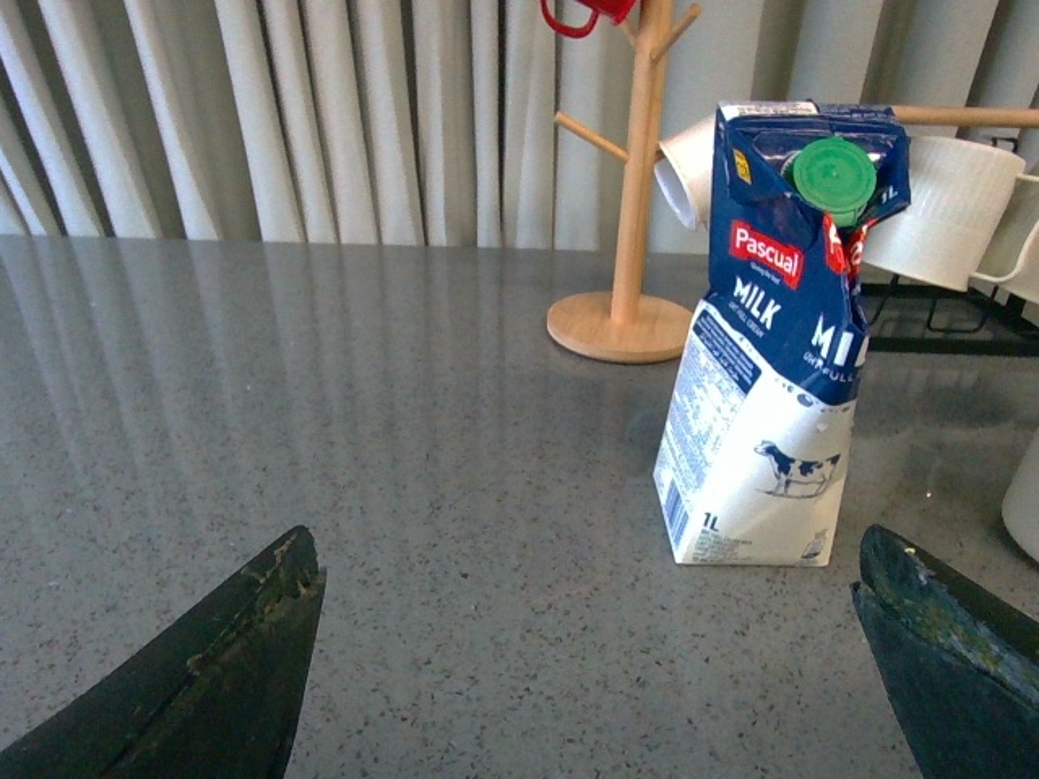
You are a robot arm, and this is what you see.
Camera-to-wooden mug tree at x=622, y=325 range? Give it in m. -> 0.525 metres.
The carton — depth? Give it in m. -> 0.263 metres.
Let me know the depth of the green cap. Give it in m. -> 0.230 metres.
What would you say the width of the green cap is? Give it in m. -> 0.029 metres.
